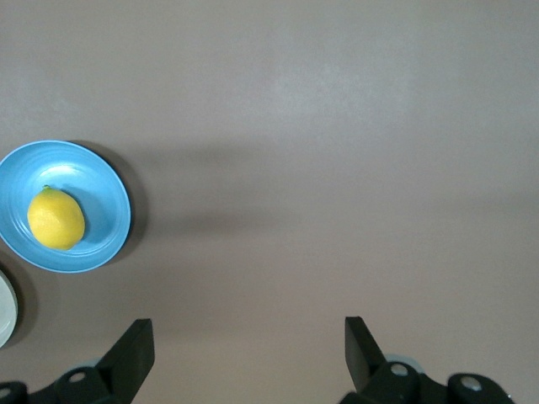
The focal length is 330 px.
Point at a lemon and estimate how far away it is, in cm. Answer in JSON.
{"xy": [56, 219], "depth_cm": 43.2}
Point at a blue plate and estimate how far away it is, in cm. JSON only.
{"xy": [104, 196], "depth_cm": 48.0}
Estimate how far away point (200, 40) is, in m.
0.444
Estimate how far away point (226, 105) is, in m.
0.465
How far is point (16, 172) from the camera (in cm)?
46.2
